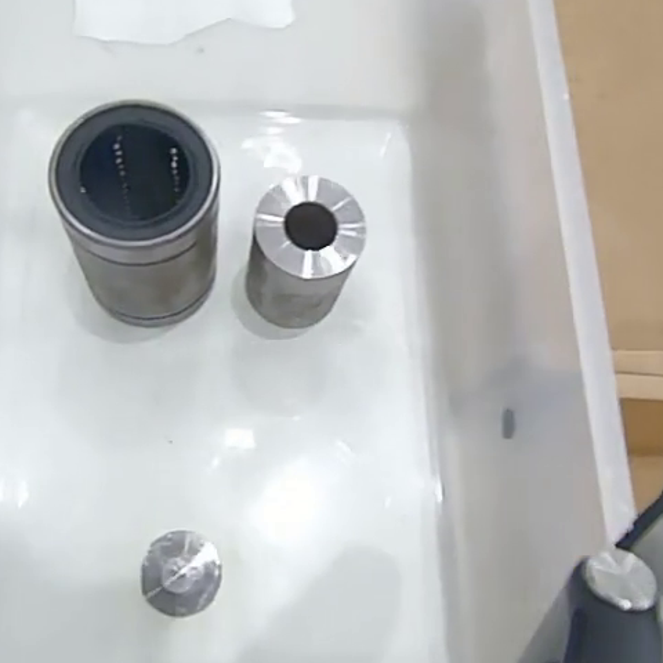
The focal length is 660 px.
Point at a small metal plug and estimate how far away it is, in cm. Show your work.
Location: (177, 571)
Edge pixels: (180, 531), (180, 618)
Size in pixels = 618 - 531 = 87 px
Actual size ≈ 2.5 cm
Distance = focal length * actual size / size in pixels = 660 * 2.5 / 87 = 19.0 cm
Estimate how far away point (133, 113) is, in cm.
20.8
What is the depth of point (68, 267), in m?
0.265
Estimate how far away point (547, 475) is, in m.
0.187
